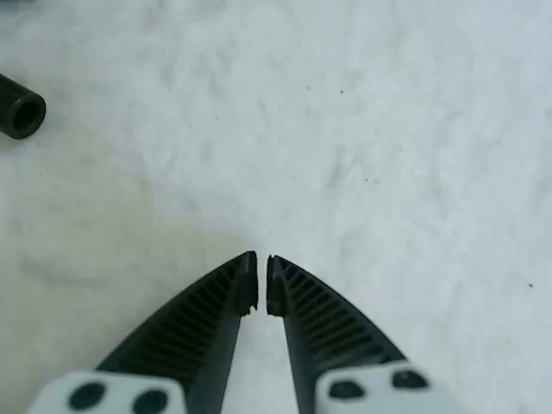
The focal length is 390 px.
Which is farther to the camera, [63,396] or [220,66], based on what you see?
[220,66]

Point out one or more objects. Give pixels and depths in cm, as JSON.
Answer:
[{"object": "bench", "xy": [389, 129], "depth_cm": 18.7}]

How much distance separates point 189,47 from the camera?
0.176 m

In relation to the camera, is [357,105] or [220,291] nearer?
[220,291]

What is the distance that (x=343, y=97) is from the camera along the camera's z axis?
18.6 cm

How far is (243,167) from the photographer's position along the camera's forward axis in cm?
17.2

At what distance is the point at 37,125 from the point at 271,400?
14.6 cm

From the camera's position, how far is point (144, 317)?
0.154 metres

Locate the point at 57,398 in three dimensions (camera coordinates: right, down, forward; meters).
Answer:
(-0.042, 0.035, 0.072)

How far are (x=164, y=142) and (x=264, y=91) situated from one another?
0.051m

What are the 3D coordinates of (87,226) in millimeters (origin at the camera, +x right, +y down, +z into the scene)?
(-79, 8, 156)

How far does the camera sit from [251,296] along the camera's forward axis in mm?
126

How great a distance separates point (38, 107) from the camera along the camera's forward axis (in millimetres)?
152

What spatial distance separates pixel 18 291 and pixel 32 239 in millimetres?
21

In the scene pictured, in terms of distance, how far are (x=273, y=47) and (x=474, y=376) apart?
17.5cm

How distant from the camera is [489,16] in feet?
0.674

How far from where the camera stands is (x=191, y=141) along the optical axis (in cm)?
16.8
